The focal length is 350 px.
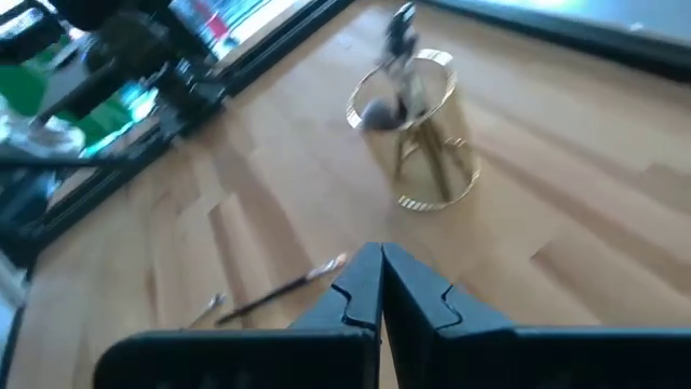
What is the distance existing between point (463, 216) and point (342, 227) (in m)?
0.112

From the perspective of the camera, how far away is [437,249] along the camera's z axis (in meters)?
0.282

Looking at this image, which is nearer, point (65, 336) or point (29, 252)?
point (65, 336)

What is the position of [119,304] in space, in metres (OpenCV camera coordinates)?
(-0.279, 0.130, 0.416)

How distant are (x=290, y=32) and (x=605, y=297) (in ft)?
1.918

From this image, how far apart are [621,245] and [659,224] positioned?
0.027 m

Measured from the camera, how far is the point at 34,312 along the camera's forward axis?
0.485 metres

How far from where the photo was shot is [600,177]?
0.258m

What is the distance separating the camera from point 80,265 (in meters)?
0.504

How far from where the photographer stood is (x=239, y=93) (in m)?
0.595

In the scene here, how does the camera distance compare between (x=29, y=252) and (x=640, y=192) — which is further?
(x=29, y=252)

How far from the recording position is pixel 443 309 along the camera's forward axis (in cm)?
6.5

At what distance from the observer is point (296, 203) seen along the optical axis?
382mm

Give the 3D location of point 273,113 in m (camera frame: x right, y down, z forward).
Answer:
(-0.115, -0.119, 0.511)

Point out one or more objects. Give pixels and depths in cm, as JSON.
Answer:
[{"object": "cup", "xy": [423, 130], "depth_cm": 24.0}]

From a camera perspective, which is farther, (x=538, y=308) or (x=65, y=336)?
(x=65, y=336)

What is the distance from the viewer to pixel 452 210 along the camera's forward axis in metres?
0.296

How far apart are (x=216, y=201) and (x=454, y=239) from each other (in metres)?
0.307
